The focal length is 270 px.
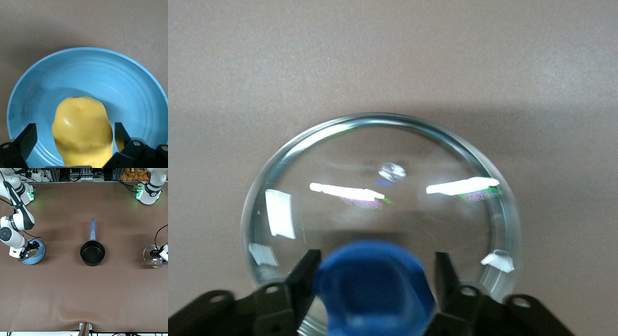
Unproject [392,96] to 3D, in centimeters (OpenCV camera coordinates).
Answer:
(-0.1, -4.4, 16.0)

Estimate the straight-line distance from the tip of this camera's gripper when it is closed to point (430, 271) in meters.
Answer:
0.041

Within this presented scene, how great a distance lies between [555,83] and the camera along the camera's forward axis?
0.160 m

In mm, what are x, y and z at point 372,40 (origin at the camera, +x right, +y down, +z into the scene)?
(-12, -73, 152)

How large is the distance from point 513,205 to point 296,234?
14.3 cm

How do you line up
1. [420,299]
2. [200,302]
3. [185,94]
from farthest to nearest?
[185,94]
[420,299]
[200,302]

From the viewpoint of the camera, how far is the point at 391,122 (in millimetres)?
162

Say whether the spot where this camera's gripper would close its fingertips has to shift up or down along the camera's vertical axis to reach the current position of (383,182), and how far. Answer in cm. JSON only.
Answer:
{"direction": "up", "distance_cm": 5.5}

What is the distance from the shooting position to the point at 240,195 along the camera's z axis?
17.1 centimetres

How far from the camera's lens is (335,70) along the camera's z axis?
6.11 inches

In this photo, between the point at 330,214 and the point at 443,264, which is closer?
the point at 443,264

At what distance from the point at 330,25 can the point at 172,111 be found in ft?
0.346

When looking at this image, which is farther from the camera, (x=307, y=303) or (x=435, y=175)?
(x=435, y=175)

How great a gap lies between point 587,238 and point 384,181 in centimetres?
14.5

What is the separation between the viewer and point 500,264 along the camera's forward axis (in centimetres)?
18.6

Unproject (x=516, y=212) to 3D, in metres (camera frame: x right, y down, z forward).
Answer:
(0.080, 0.027, 0.178)

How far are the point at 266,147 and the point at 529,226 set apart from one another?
17.7 cm

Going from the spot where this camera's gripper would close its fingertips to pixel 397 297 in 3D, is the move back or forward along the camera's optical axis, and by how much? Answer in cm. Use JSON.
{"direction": "back", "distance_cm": 3.2}

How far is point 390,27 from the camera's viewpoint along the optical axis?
15.1 centimetres

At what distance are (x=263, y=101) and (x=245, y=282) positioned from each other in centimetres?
12.4

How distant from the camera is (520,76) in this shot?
15.9cm

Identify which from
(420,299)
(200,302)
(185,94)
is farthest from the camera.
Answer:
(185,94)

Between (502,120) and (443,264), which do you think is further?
(502,120)

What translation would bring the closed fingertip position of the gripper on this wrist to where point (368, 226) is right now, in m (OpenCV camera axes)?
(-0.007, -0.026, 0.013)

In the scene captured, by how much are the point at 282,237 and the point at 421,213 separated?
93mm

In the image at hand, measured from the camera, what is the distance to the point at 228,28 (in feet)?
0.488

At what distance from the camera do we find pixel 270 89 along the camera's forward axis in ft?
0.514
